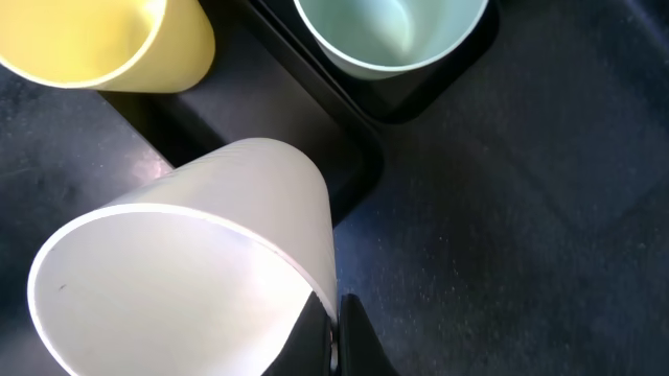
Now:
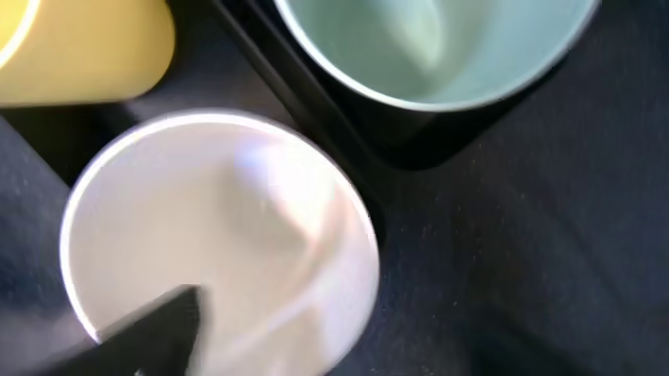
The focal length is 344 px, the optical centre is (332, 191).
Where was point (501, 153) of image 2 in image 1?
[465, 115]
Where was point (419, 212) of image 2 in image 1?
[406, 166]
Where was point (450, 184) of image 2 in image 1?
[428, 142]
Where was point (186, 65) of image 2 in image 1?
[222, 65]
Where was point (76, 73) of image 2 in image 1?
[167, 66]
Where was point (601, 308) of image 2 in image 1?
[557, 235]
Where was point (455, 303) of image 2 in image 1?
[440, 238]
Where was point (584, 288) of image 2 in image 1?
[542, 220]
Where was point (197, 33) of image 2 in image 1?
[229, 41]
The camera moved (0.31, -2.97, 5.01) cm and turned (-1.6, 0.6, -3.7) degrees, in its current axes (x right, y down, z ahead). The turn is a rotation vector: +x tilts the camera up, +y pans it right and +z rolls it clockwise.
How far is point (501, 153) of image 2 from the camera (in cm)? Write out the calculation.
Same point in image 1: (465, 115)
Lens distortion: small
Without the rotation = (465, 115) rotated by (1.6, -0.6, 3.7) degrees = (467, 114)
Parallax in y = 114 - 153 = -39 px
Pixels from centre = 114 - 191 = -77 px
Depth = (focal length * move down - pixels from centre * move ahead) / parallax = (344 * (-2.97) - (-77) * 5.01) / (-39) = (-1021.68 - (-385.77)) / (-39) = -635.91 / (-39) = 16.3 cm
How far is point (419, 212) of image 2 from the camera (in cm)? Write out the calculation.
Same point in image 1: (406, 166)
Lens distortion: small
Without the rotation = (406, 166) rotated by (1.6, -0.6, 3.7) degrees = (404, 161)
Parallax in y = 161 - 212 = -51 px
Pixels from centre = 161 - 191 = -30 px
Depth = (focal length * move down - pixels from centre * move ahead) / parallax = (344 * (-2.97) - (-30) * 5.01) / (-51) = (-1021.68 - (-150.3)) / (-51) = -871.38 / (-51) = 17.1 cm
